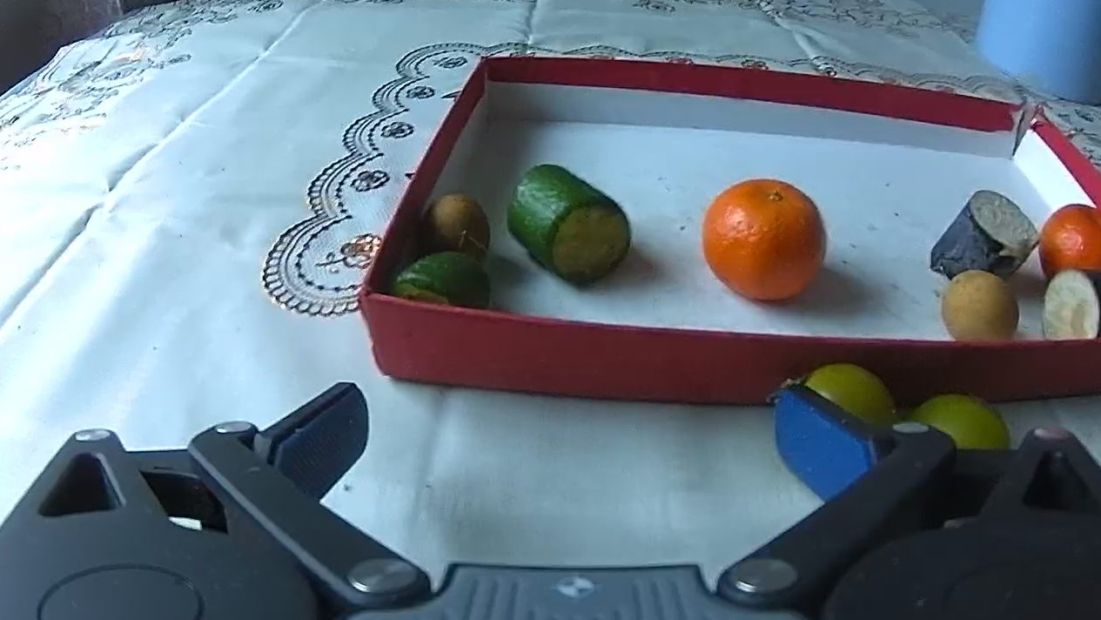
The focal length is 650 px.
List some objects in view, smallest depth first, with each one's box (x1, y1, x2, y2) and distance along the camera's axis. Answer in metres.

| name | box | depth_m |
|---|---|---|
| green round fruit | [910, 394, 1010, 449] | 0.143 |
| green round fruit | [803, 363, 896, 427] | 0.152 |
| cut green cucumber | [391, 251, 490, 308] | 0.187 |
| orange fruit | [702, 179, 827, 301] | 0.206 |
| cut dark eggplant | [930, 190, 1038, 279] | 0.210 |
| cut green cucumber | [507, 165, 631, 285] | 0.216 |

